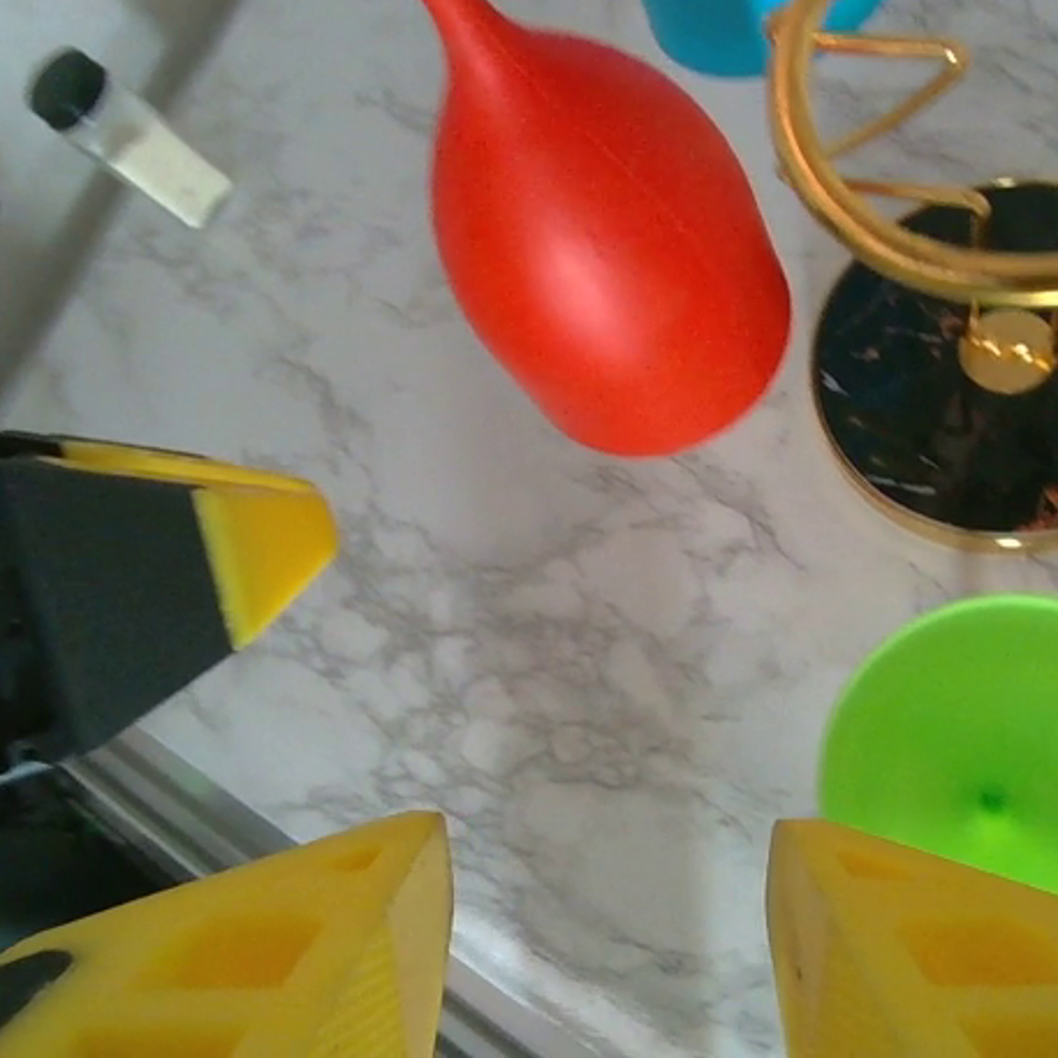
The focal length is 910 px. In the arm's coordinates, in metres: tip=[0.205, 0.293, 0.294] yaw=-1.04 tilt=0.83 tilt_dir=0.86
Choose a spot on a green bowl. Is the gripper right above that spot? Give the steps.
Green bowl: at (1024, 739)
Where the gripper would land: (863, 846)
Error right in the image ~ 0.050 m
Error up in the image ~ 0.023 m
Image right, in the arm's axes = (cos(yaw), sin(yaw)) = (cos(-1.04), sin(-1.04)) = (0.506, -0.862)
Image up, in the arm's axes = (-sin(yaw), cos(yaw)) = (0.862, 0.506)
Move = error right * image right + error up * image up = 0.050 * (0.506, -0.862) + 0.023 * (0.862, 0.506) = (0.045, -0.031) m
New position = tip + move = (0.205, 0.293) + (0.045, -0.031) = (0.250, 0.262) m
Distance to move = sqrt(0.045**2 + (-0.031)**2) = 0.055 m
Lined up (within 0.02 m)? 0.055 >= 0.02, so no
